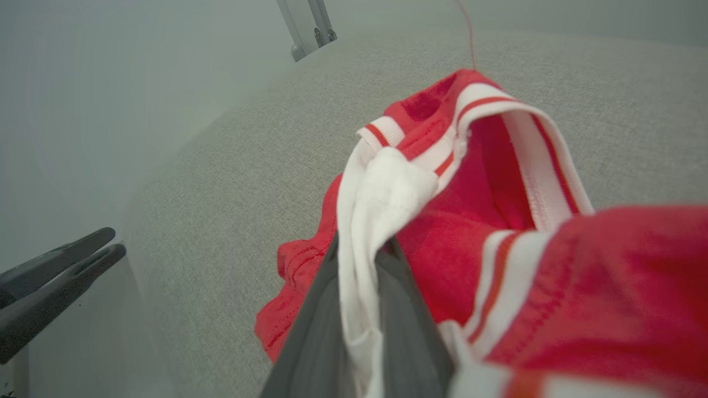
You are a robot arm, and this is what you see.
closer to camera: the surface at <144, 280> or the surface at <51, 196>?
The surface at <144, 280>.
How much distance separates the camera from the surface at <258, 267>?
0.198 m.
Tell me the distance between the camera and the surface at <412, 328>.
0.059 m.
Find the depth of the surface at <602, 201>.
0.146 m.
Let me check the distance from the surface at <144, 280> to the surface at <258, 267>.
0.132 m.
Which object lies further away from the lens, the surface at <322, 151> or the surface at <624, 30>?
The surface at <624, 30>.
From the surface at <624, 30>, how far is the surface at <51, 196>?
1.061 m.
